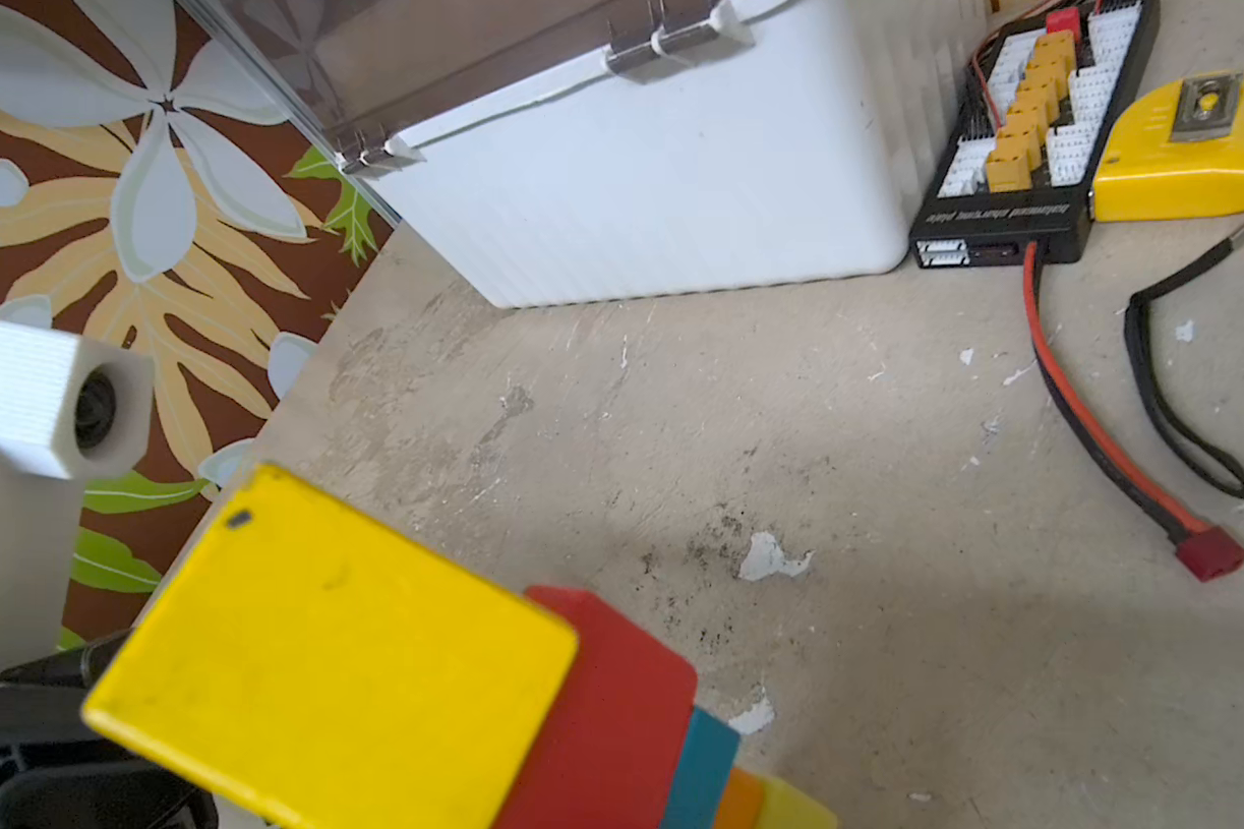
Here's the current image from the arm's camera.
Viewing this photo on a small screen that starts at the top and scrolls down, which of the yellow block seen at 335,676 or the red block seen at 579,817 comes into view last?
Answer:
The red block.
A robot computes the horizontal offset from the yellow block seen at 335,676 to the red block seen at 579,817 in image pixels, with x increasing rightward. Is that offset positive or negative?
Answer:
Positive.
If this photo were printed on clear film and viewed from the back, would the red block seen at 579,817 be on the left or right of the yellow block seen at 335,676?
Answer:
Left.
